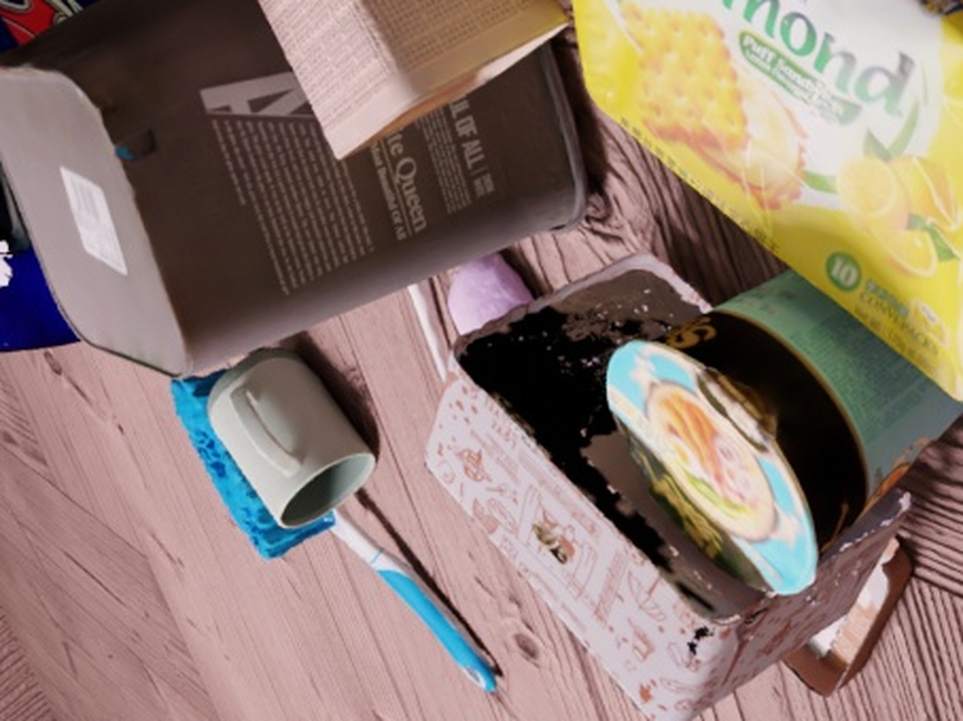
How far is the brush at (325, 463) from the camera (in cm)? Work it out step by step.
Edge pixels: (277, 348), (491, 692)
Real span parallel to the image plane ≈ 29.5 cm
Span in the image = √((491 - 277)² + (692 - 348)²) = 405 px
Focal length ≈ 1950 px
Depth = focal length × real span / span in the image = 1950 × 29.5 / 405 = 142.0 cm
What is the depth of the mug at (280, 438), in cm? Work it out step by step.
Edge pixels: (237, 363), (338, 507)
Real span parallel to the image plane ≈ 12.3 cm
Span in the image = √((338 - 237)² + (507 - 363)²) = 176 px
Depth = focal length × real span / span in the image = 1950 × 12.3 / 176 = 136.3 cm
